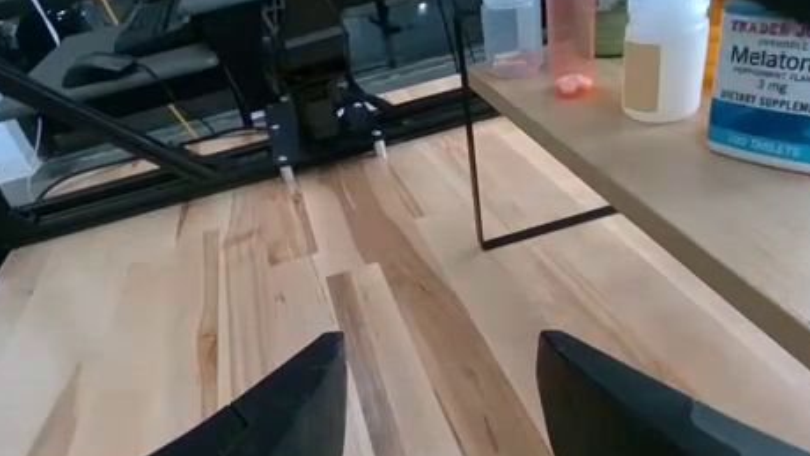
> Compute the lateral displacement of the white bottle at <805, 76> from the center of the fingertips.
0.124 m right.
> Robot self-check: advance 0.2 m in gripper direction; still short of the white bottle at <805, 76>? Answer yes or no.
No.
> Using the camera on the wrist, should the hand be nudged up or down to point right at the white bottle at <805, 76>?
Up.
